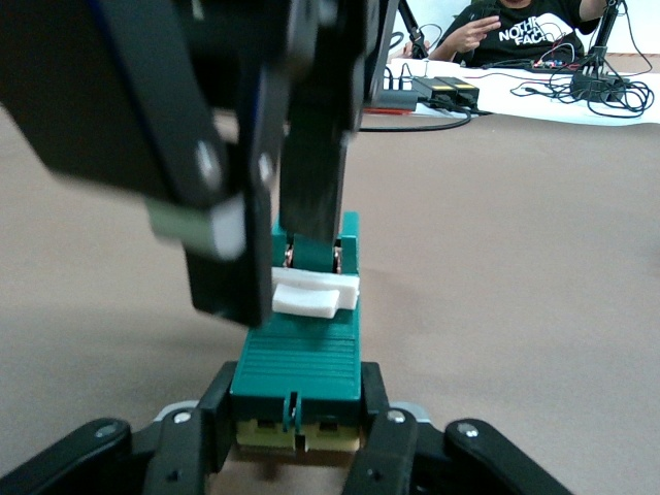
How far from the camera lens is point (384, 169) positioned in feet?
1.270

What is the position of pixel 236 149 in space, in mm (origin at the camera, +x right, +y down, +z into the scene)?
(-21, -22, 86)

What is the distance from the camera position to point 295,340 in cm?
14.7

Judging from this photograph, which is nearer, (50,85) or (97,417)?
(50,85)

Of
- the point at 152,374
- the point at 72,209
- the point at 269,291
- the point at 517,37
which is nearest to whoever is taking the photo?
the point at 269,291

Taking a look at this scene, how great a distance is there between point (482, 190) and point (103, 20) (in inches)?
13.17

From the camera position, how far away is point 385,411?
0.397 feet

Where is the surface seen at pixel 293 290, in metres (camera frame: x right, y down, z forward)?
(-0.015, 0.014, 0.148)

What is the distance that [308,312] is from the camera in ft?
0.462

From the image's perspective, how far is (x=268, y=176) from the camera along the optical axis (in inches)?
3.58

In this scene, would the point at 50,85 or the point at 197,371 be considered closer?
the point at 50,85

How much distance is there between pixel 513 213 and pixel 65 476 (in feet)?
1.009

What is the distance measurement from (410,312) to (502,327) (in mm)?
46

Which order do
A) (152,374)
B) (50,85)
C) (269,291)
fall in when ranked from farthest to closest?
(152,374) → (269,291) → (50,85)

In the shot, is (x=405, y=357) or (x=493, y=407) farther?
(x=405, y=357)

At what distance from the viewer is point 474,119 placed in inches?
22.52

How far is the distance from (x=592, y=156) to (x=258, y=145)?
1.545 feet

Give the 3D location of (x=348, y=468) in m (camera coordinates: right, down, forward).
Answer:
(0.005, 0.074, 0.136)

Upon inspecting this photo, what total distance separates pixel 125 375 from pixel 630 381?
0.217m

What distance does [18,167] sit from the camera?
0.375 m

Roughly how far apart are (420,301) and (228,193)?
0.152 meters

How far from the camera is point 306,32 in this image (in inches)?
3.43

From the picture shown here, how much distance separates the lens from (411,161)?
409mm
